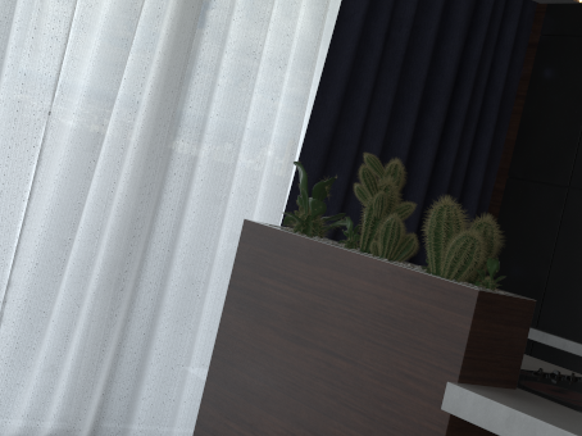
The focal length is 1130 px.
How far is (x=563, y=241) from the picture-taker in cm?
427

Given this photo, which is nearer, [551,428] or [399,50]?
[551,428]

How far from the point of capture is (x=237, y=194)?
13.5 feet

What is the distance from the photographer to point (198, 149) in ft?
13.0

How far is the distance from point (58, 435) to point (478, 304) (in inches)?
77.2

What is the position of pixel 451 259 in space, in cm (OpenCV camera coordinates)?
(36, 9, 252)

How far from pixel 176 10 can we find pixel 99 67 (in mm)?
342

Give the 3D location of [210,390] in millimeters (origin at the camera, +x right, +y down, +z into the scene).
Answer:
(-223, 486, 3257)

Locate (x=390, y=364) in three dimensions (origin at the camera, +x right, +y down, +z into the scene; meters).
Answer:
(0.23, 0.34, 2.61)

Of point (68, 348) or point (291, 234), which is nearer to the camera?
point (291, 234)

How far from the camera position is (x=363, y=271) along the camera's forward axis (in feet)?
9.06

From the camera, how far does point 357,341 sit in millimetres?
2731

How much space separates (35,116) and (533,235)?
1953 mm

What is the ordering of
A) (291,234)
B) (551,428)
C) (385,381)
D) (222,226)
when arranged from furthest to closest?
(222,226), (291,234), (385,381), (551,428)

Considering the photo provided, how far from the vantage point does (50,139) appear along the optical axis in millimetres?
3699

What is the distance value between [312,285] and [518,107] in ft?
6.60

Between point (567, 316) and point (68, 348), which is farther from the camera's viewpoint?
point (567, 316)

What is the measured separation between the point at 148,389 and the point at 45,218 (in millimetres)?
727

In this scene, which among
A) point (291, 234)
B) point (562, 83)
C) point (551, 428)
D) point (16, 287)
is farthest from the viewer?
point (562, 83)

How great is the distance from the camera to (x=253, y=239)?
3.21 meters

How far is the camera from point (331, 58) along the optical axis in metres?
4.14

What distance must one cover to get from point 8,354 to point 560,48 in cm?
239

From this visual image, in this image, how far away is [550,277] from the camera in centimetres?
430
